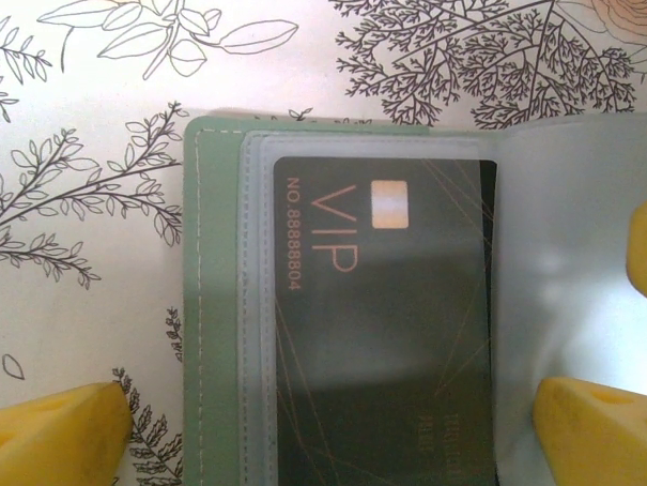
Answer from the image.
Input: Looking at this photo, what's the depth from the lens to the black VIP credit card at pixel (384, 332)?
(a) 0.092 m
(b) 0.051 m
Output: (a) 0.092 m
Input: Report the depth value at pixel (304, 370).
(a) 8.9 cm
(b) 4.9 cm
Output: (a) 8.9 cm
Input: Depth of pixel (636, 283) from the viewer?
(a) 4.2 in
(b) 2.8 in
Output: (b) 2.8 in
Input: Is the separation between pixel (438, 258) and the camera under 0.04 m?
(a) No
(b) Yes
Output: (a) No
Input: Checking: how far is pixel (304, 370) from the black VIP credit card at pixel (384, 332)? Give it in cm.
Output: 1.9 cm
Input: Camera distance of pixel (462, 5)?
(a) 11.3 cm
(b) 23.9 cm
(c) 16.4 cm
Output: (a) 11.3 cm
